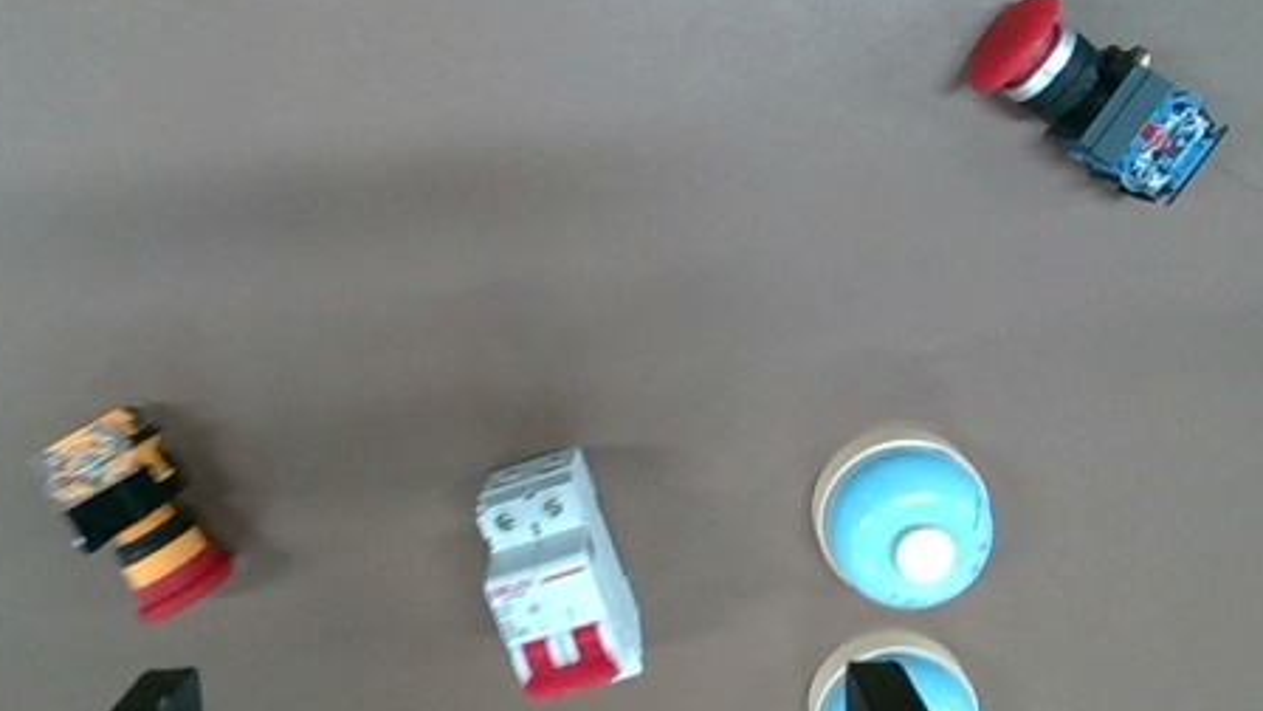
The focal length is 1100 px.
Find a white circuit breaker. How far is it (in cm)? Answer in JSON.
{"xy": [562, 593], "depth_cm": 35.7}
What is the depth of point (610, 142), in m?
0.390
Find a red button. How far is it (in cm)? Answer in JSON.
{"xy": [1013, 49], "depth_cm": 35.0}
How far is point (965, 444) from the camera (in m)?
0.410
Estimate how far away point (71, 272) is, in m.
0.406
